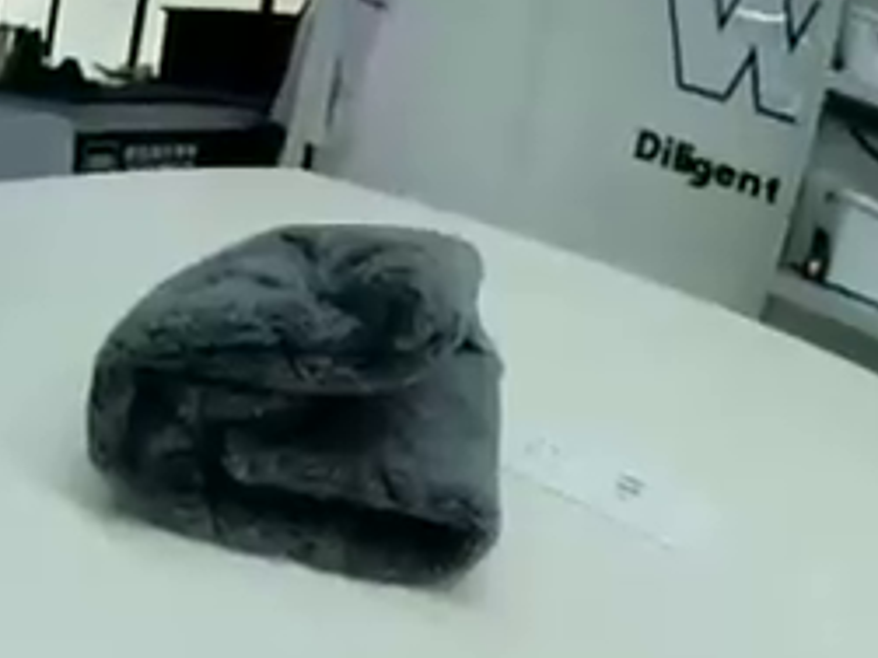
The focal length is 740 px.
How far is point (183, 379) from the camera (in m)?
0.235
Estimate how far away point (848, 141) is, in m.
1.860
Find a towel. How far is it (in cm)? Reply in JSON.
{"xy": [309, 393], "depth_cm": 24.2}
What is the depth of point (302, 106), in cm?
240.3
